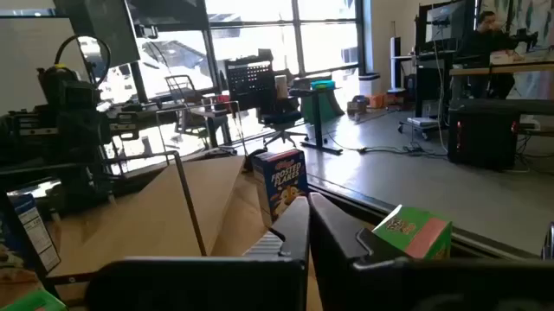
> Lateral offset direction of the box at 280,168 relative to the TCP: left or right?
left
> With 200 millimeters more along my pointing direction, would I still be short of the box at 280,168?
yes
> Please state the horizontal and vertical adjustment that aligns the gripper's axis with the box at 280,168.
left by 14 millimeters and down by 107 millimeters
